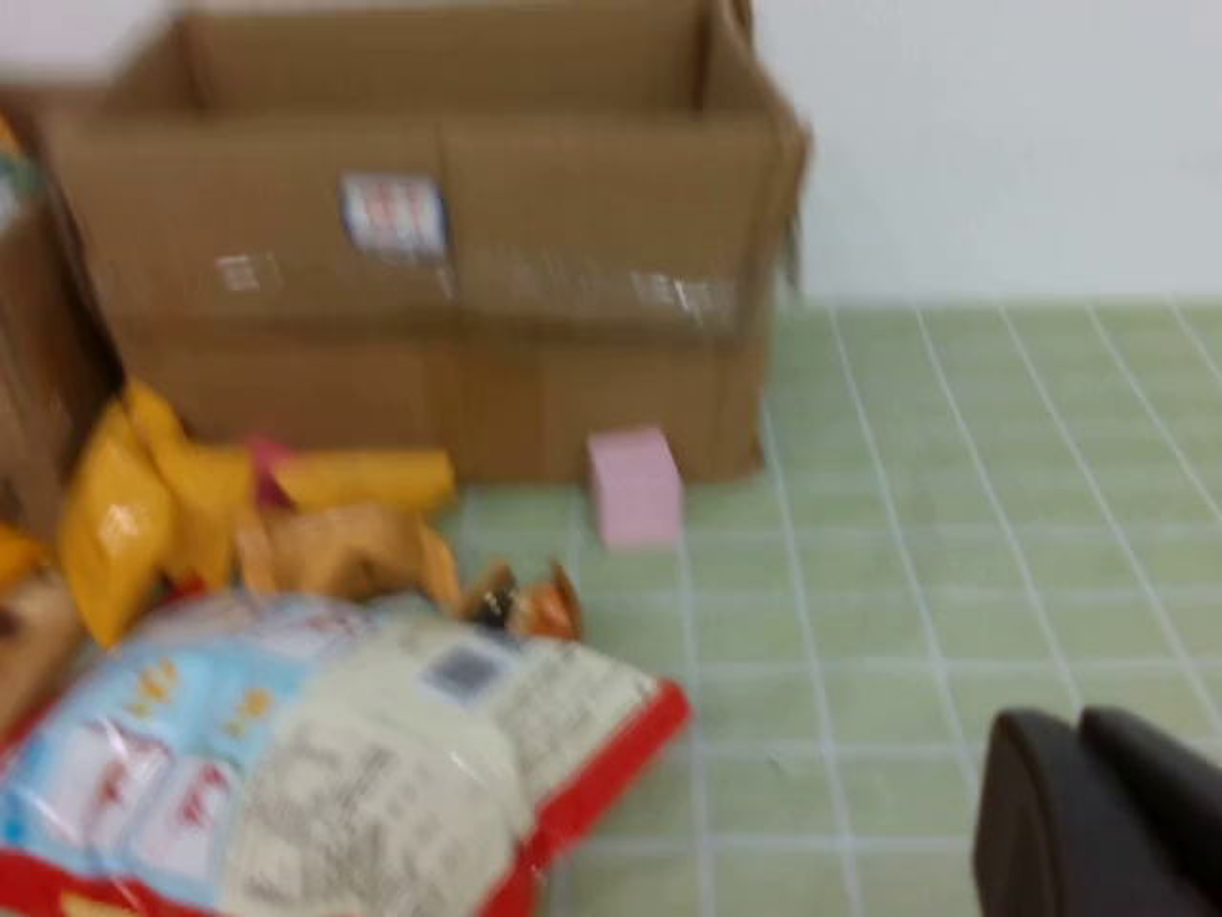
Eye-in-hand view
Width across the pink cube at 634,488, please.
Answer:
4.2 centimetres.
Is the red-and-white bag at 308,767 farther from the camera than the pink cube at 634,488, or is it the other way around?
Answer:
The pink cube.
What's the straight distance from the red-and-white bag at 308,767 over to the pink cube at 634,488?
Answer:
20.7 centimetres.
